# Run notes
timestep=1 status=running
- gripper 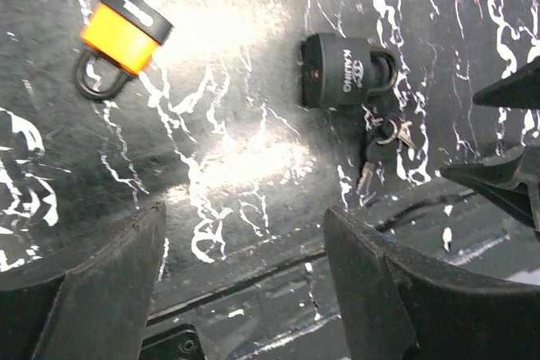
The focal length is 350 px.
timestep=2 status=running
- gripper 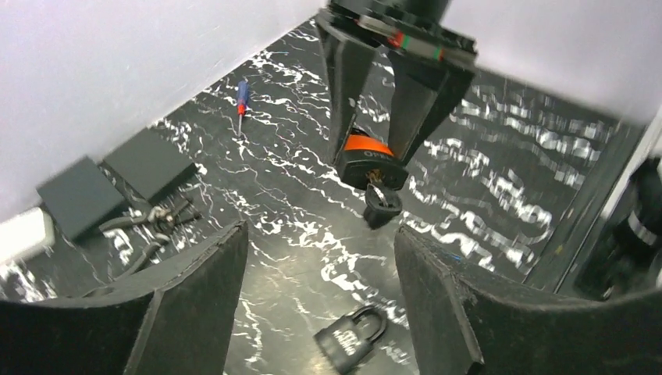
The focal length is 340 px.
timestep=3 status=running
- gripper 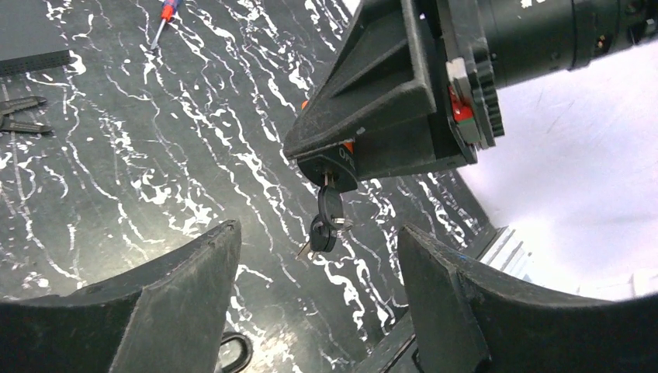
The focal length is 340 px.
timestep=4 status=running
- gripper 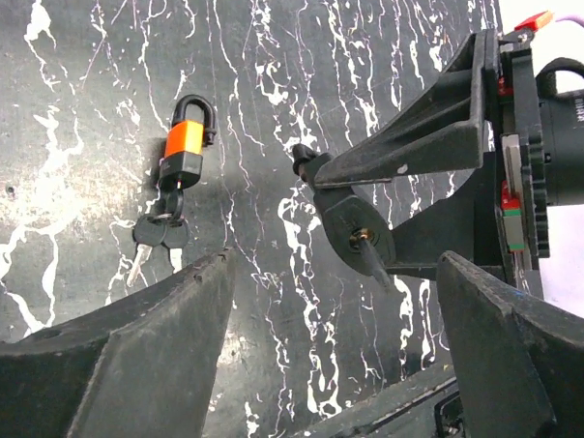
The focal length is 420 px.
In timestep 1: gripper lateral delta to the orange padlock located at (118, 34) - left by 8.0 cm
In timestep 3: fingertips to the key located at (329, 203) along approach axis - 3.3 cm
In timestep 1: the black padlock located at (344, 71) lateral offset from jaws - right by 7.7 cm
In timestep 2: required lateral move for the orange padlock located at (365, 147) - right
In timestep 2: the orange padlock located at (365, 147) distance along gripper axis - 8.5 cm
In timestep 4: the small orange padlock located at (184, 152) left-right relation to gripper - left
